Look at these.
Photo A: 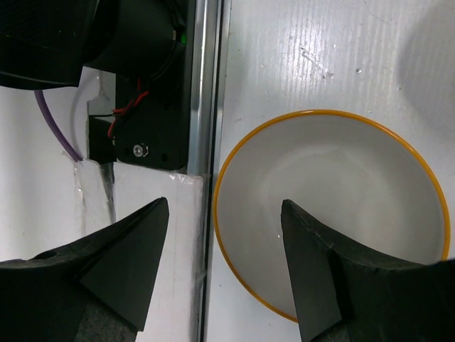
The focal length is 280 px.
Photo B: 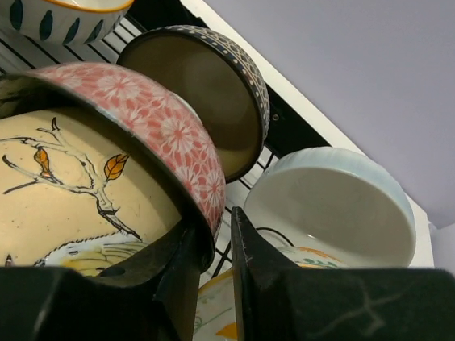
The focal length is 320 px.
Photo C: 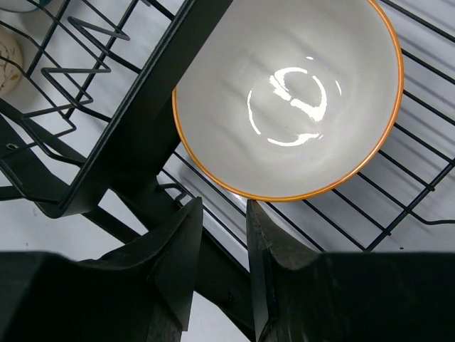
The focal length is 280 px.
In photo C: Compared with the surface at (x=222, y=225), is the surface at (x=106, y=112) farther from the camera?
Yes.

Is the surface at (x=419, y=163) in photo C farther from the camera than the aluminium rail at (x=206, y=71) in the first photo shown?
No.

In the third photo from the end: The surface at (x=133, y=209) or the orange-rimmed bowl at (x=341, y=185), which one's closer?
The orange-rimmed bowl at (x=341, y=185).

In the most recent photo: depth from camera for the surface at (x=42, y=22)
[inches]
11.8 in.

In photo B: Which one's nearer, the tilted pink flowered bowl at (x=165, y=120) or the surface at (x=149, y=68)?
The tilted pink flowered bowl at (x=165, y=120).

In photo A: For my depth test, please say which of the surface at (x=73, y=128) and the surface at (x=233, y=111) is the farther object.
The surface at (x=73, y=128).

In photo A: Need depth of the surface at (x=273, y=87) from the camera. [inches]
7.5 in.

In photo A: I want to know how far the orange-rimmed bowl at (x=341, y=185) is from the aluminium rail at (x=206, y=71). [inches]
5.0 in.

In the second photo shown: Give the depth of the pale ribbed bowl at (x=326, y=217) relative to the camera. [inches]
8.4 in.

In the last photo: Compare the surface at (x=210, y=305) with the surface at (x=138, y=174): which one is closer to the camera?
The surface at (x=138, y=174).

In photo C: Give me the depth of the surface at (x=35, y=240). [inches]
12.4 in.

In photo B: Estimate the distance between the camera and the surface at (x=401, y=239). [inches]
7.5 in.

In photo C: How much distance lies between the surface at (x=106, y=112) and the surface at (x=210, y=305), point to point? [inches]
8.1 in.

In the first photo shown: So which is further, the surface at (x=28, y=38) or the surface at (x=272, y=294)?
The surface at (x=272, y=294).

